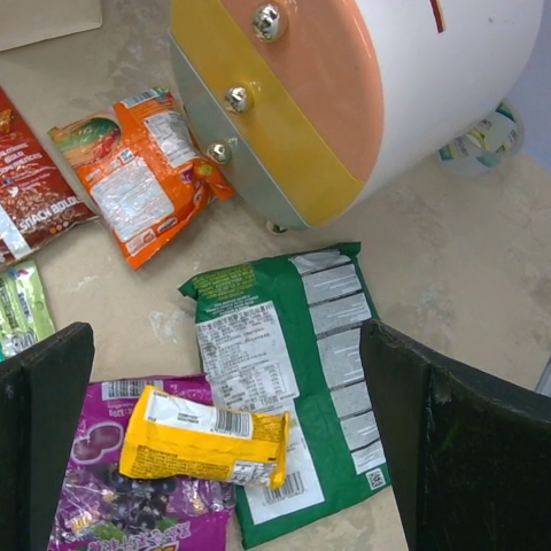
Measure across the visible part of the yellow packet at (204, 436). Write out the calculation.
Real size ~ 12.7 cm
Edges: (127, 430), (287, 444)
Apparent size = sqrt((287 - 127)**2 + (444 - 430)**2) = 161 px
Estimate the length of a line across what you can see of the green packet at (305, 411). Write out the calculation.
Real size ~ 23.3 cm
Edges: (267, 258), (331, 513)
Apparent size = sqrt((331 - 267)**2 + (513 - 258)**2) = 263 px
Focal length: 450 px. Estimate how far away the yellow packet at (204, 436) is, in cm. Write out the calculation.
Distance = focal length * real size / apparent size = 450 * 12.7 / 161 = 35.5 cm
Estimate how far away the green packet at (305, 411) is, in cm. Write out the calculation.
Distance = focal length * real size / apparent size = 450 * 23.3 / 263 = 39.9 cm
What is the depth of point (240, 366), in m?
0.408
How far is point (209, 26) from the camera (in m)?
0.337
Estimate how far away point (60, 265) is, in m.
0.418
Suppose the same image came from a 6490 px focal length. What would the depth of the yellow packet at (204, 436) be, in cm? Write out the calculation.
Distance = focal length * real size / apparent size = 6490 * 12.7 / 161 = 511.9 cm
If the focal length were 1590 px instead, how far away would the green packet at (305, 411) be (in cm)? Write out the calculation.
Distance = focal length * real size / apparent size = 1590 * 23.3 / 263 = 140.9 cm
